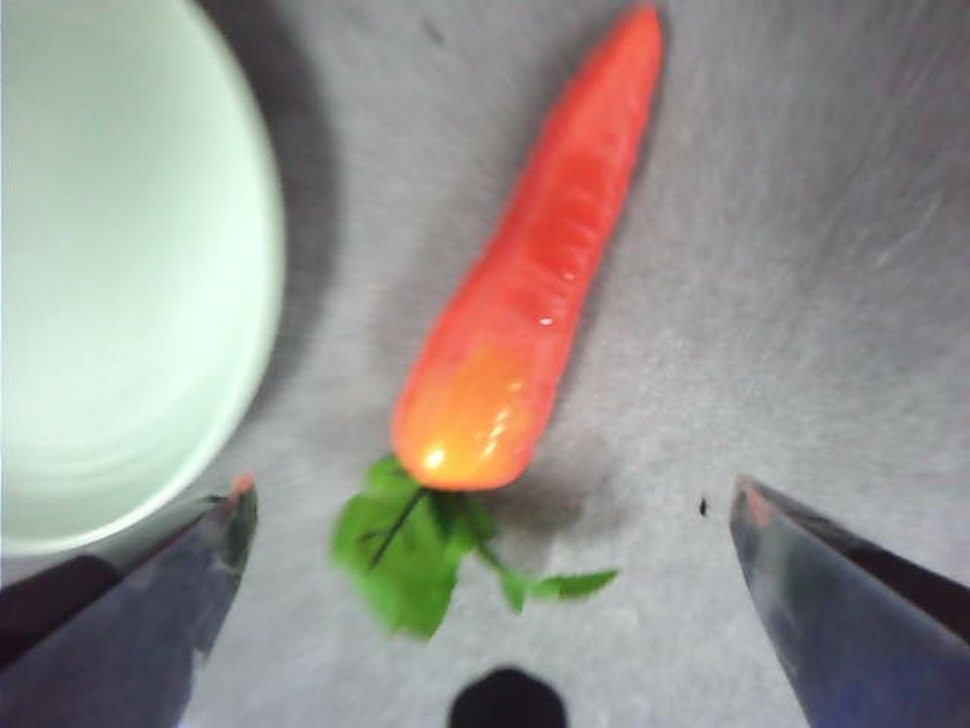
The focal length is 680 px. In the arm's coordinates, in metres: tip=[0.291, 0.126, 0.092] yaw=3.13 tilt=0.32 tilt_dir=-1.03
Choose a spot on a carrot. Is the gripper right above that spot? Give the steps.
Carrot: pixel (476, 401)
Where the gripper would land: (529, 438)
Error right in the image ≈ -0.013 m
Error up in the image ≈ 0.011 m
Image right, in the arm's axes = (cos(yaw), sin(yaw)) = (cos(3.13), sin(3.13)) = (-1.000, 0.012)
Image up, in the arm's axes = (-sin(yaw), cos(yaw)) = (-0.012, -1.000)
Move = error right × image right + error up × image up = -0.013 × (-1.000, 0.012) + 0.011 × (-0.012, -1.000) = (0.013, -0.011) m
New position = tip + move = (0.291, 0.126) + (0.013, -0.011) = (0.304, 0.115) m
Distance to move = √(0.013² + (-0.011)²) = 0.017 m
Lined up (within 0.02 m)? 0.017 < 0.02, so yes
